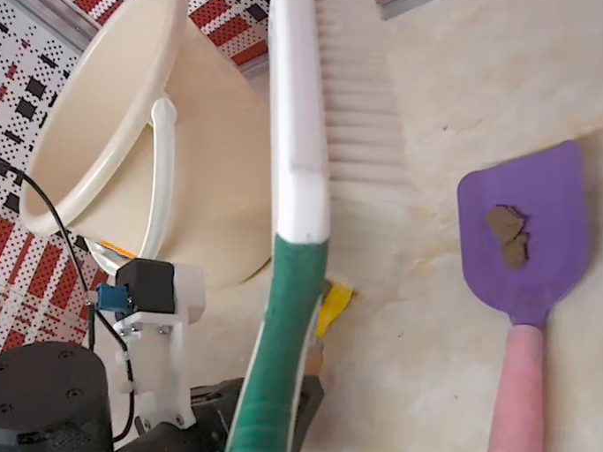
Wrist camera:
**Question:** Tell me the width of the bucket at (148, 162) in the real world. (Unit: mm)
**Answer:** approx. 176 mm

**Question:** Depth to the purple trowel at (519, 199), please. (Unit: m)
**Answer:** approx. 0.349 m

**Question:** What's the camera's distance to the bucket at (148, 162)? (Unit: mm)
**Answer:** approx. 410 mm

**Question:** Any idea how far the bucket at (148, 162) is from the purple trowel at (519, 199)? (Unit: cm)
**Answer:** approx. 23.7 cm

